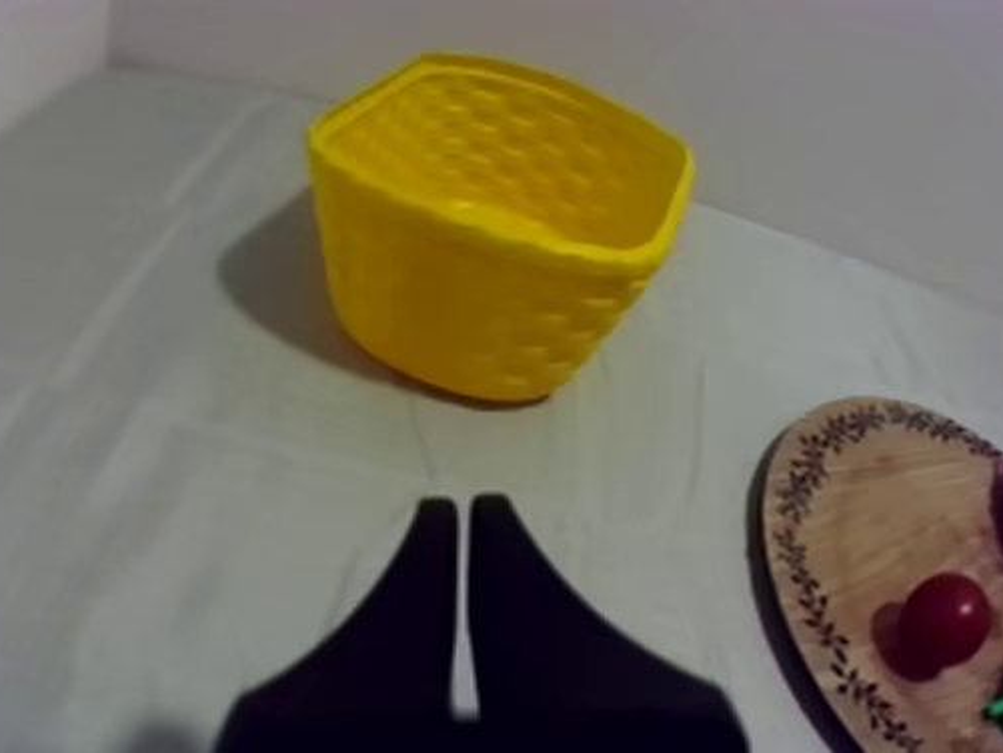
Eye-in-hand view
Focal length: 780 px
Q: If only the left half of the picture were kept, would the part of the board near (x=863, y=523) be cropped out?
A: Yes.
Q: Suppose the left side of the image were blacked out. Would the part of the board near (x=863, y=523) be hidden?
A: No.
